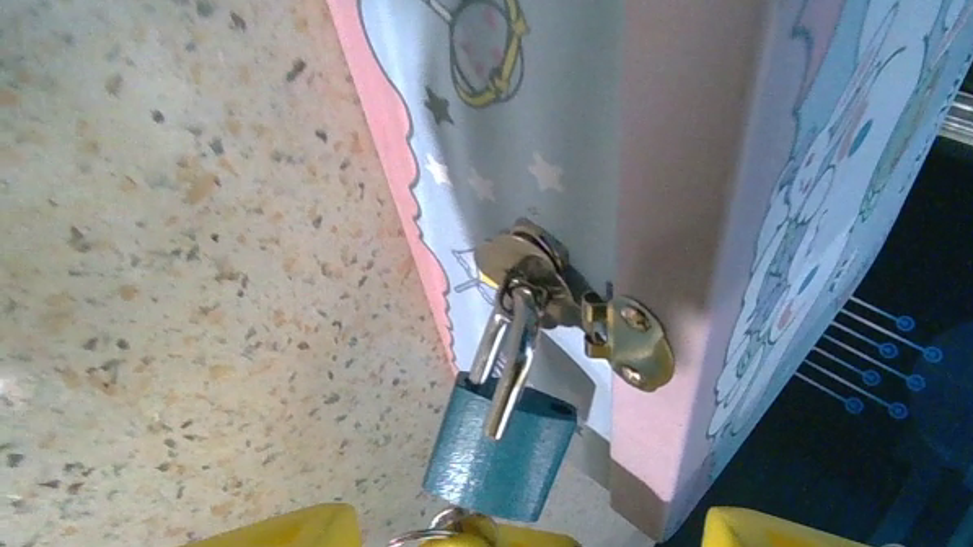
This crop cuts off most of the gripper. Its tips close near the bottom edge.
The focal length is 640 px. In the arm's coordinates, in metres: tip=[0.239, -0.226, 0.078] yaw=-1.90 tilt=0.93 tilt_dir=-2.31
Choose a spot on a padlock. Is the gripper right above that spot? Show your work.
Padlock: pixel (497, 445)
Spot straight below the gripper: (263, 322)
Offset right in the image ≈ 0.015 m
Offset up in the image ≈ -0.014 m
Image right, in the arm's axes = (cos(yaw), sin(yaw)) = (cos(-1.90), sin(-1.90)) = (-0.323, -0.946)
Image up, in the arm's axes = (-sin(yaw), cos(yaw)) = (0.946, -0.323)
Move = offset right × image right + offset up × image up = 0.015 × (-0.323, -0.946) + (-0.014) × (0.946, -0.323) = (-0.018, -0.010) m
Target = tip + move = (0.239, -0.226) + (-0.018, -0.010) = (0.221, -0.236) m
Length of the move = √((-0.018)² + (-0.010)²) = 0.021 m
Lined up (within 0.02 m)? 0.021 ≥ 0.02, so no
